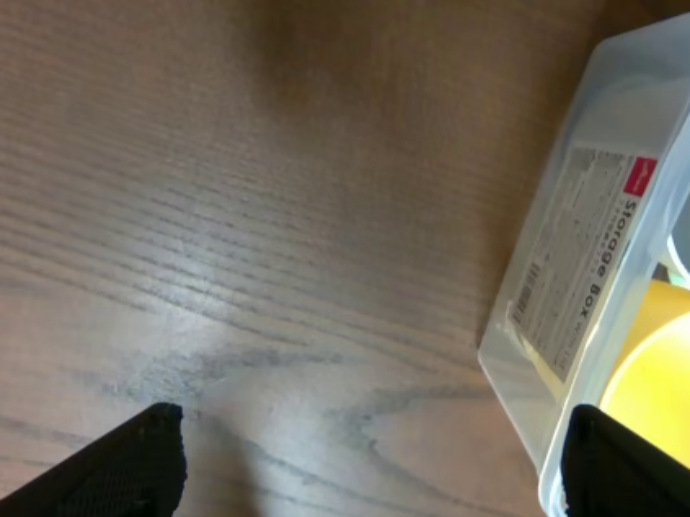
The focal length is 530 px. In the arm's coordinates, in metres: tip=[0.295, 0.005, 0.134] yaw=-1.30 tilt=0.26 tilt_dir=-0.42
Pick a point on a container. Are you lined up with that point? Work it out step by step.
Container: at (628, 154)
Spot straight below the gripper: (309, 238)
Error right in the image ≈ 0.104 m
Error up in the image ≈ 0.042 m
Image right, in the arm's axes = (cos(yaw), sin(yaw)) = (cos(-1.30), sin(-1.30)) = (0.267, -0.964)
Image up, in the arm's axes = (-sin(yaw), cos(yaw)) = (0.964, 0.267)
Move = error right · image right + error up · image up = 0.104 · (0.267, -0.964) + 0.042 · (0.964, 0.267) = (0.068, -0.089) m
New position = tip + move = (0.295, 0.005) + (0.068, -0.089) = (0.363, -0.084) m
Distance to move = √(0.068² + (-0.089)²) = 0.112 m
Lined up (within 0.02 m)? 0.112 ≥ 0.02, so no
